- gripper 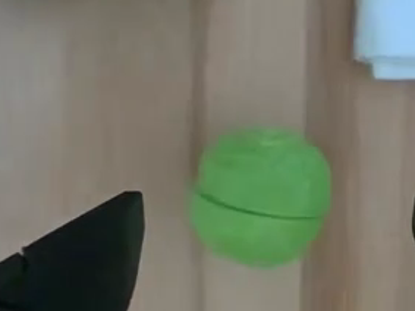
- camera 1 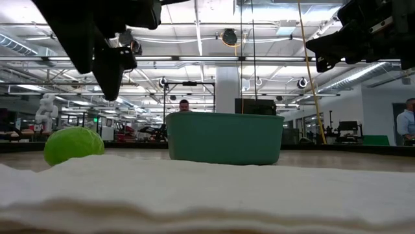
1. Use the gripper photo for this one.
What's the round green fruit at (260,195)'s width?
Just about 5 cm.
